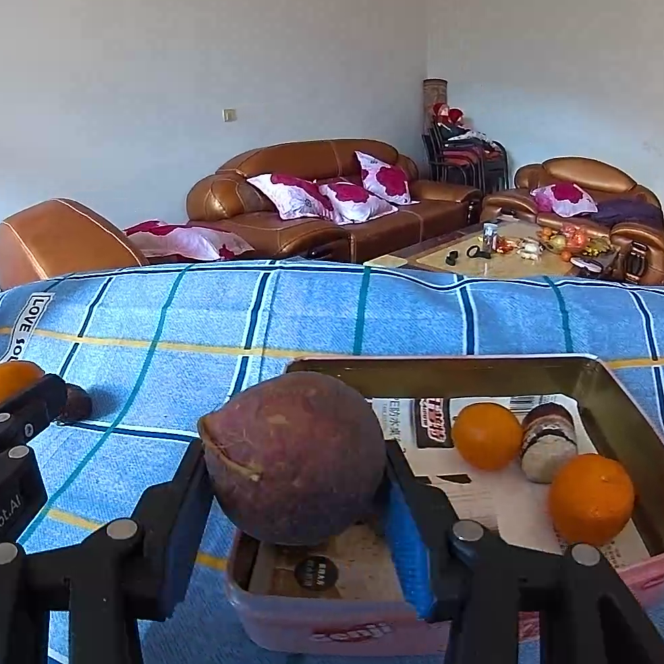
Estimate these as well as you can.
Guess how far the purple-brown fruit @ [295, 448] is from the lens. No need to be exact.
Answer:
9 centimetres
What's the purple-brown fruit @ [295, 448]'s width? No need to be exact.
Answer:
4 centimetres
